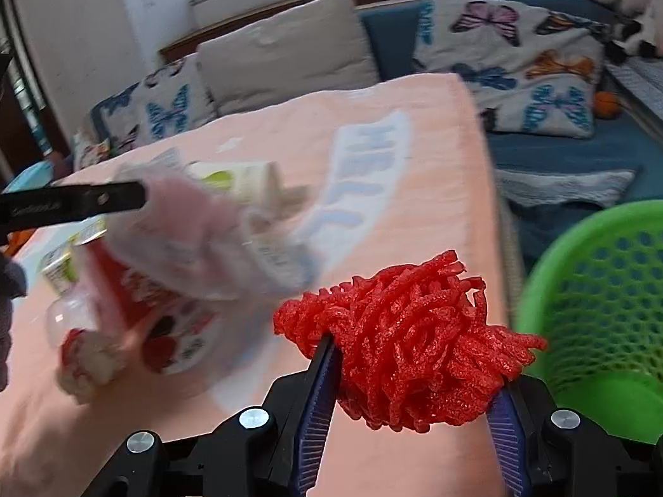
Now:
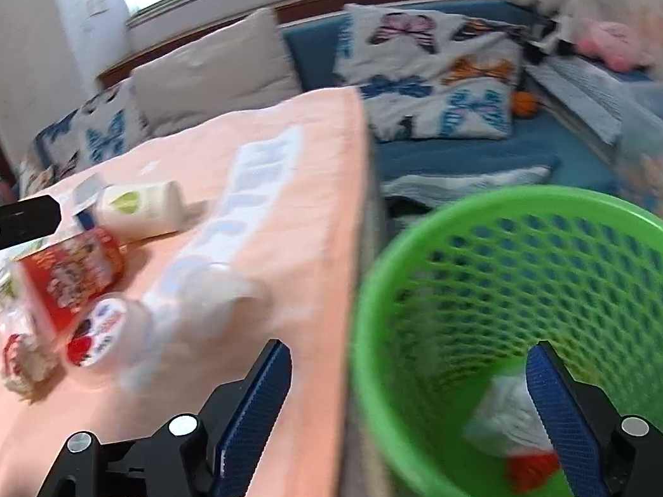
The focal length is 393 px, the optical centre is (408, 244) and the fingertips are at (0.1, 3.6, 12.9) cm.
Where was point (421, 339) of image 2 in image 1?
[550, 350]
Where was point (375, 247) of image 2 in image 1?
[516, 253]
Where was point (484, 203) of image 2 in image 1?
[628, 214]
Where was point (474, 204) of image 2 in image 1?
[619, 214]
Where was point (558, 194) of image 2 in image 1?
out of view
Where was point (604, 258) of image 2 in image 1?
out of view
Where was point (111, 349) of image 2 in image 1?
[202, 356]
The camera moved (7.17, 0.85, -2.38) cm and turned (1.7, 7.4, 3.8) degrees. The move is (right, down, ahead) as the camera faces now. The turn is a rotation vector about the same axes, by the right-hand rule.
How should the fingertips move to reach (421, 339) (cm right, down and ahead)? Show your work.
Same point in image 1: (550, 350)
Lens distortion: too large to triangulate
Estimated depth ≈ 32.2 cm
Right of the camera ≈ 1.1 cm
Down from the camera ≈ 8.0 cm
From the fingertips = (right, down, depth) - fingertips = (1.1, 8.0, 32.2) - (0.1, 3.6, 12.9) = (1.0, 4.4, 19.3) cm
If I closed now, would that point be between the fingertips? no
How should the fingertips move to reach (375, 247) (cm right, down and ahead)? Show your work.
Same point in image 1: (516, 253)
Lens distortion: small
With the camera's turn undone = (516, 253) rotated by (-1.7, -7.4, -3.8) degrees = (464, 259)
Disparity in x = 464 - 375 = 89 px
Pixels from centre = 464 - 408 = 56 px
Depth = (focal length · move right - pixels from centre · move ahead) / disparity = (393 · 7.17 - 56 · (-2.38)) / 89 = (2817.81 - (-133.28)) / 89 = 2951.09 / 89 = 33.2 cm
Right of the camera = (x - centre x) · depth / focal length = (375 - 408) · 33.2 / 393 = -2.8 cm
Down from the camera = (y - centre y) · depth / focal length = (247 - 244) · 33.2 / 393 = 0.3 cm
From the fingertips = (right, down, depth) - fingertips = (-2.8, 0.3, 33.2) - (0.1, 3.6, 12.9) = (-2.9, -3.3, 20.3) cm
If I closed now, would that point be between the fingertips? no
